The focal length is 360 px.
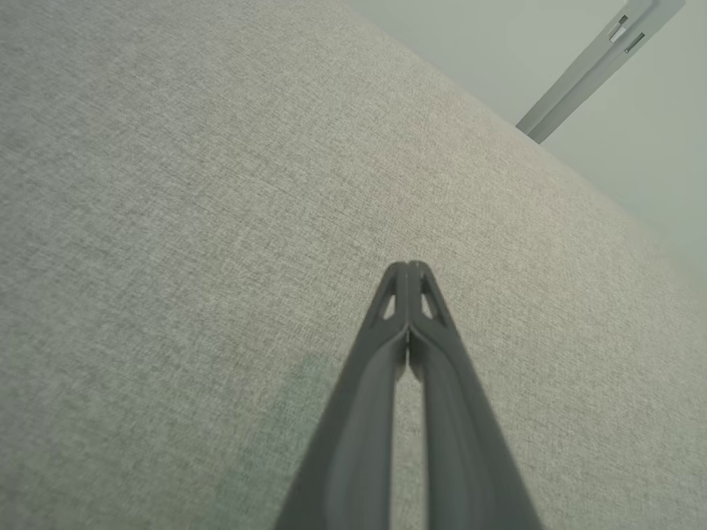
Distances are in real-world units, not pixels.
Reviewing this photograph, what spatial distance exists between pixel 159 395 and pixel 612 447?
0.694 feet

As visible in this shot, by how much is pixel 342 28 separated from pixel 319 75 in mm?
95

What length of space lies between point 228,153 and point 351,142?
0.072m

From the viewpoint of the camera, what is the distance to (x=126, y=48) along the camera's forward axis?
18.0 centimetres

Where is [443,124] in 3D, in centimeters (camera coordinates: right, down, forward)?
(7.1, -11.2, 27.3)

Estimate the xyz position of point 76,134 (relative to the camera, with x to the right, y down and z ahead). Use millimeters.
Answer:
(-108, -51, 147)

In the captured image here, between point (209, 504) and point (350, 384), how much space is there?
8.0cm

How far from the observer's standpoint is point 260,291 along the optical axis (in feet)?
0.476

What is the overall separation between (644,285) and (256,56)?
0.345 metres

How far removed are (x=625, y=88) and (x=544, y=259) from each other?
21.98 inches

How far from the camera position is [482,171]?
0.258 metres

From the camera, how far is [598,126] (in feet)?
2.006

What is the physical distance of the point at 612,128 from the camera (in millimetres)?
603

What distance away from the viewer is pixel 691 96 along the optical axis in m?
0.516

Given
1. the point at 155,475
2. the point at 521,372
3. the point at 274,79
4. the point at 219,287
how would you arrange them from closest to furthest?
the point at 155,475, the point at 219,287, the point at 521,372, the point at 274,79

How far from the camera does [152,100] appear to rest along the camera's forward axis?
0.557 feet

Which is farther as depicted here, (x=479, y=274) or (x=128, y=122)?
(x=479, y=274)

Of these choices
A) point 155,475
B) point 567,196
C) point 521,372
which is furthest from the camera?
point 567,196

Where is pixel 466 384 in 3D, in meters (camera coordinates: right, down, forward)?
(0.021, 0.022, 0.064)

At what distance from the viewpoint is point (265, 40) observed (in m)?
0.232

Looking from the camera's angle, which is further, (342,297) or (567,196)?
(567,196)

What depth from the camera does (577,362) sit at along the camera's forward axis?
0.194 m
